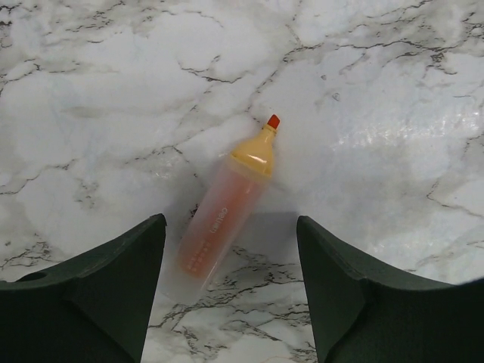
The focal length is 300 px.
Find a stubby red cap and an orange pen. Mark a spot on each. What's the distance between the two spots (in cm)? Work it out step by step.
Stubby red cap: pixel (274, 121), depth: about 14.4 cm
Orange pen: pixel (225, 207), depth: about 14.2 cm
Gap in the image plane: about 4.8 cm
Depth gap = 14.4 - 14.2 = 0.2 cm
Total distance = sqrt(gap in the image plane^2 + depth gap^2) = sqrt(4.8^2 + 0.2^2) = 4.8 cm
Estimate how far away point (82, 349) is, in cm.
7.4
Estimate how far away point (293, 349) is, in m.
0.166
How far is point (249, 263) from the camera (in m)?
0.158
